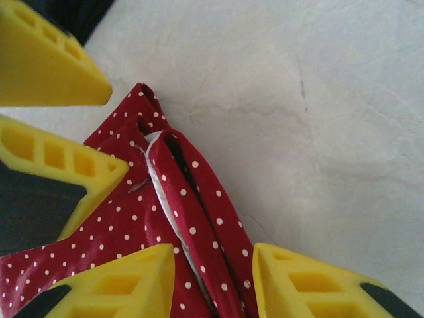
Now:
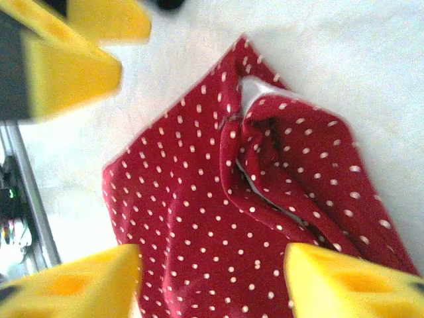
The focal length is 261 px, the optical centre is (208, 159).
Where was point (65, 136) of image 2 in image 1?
out of view
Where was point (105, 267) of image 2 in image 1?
on the gripper
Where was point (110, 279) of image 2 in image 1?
on the gripper
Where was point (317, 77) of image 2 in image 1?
hidden
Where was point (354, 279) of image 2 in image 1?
on the gripper
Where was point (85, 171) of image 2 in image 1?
out of view
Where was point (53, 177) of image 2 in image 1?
out of view
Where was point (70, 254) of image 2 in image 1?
out of view
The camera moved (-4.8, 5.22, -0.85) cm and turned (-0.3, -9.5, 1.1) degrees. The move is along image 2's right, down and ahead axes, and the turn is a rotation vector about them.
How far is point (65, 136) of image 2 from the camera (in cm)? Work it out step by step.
Match in image 1: out of view, so can't triangulate
Estimated depth ≈ 37.0 cm
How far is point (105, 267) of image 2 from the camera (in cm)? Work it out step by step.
Match in image 1: it moves with the camera, so can't triangulate
Estimated depth ≈ 7.3 cm
